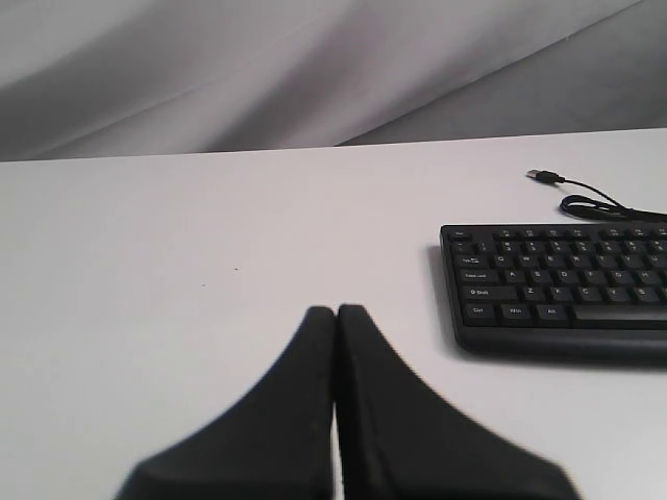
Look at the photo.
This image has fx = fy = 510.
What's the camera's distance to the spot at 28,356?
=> 15.1 in
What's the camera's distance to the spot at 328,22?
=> 27.9 in
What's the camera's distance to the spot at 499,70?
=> 30.3 in
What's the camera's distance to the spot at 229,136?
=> 31.1 in
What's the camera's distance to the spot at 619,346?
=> 13.1 in
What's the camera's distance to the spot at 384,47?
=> 28.9 in
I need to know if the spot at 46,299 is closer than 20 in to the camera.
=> Yes
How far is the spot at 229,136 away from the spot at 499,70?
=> 16.5 in
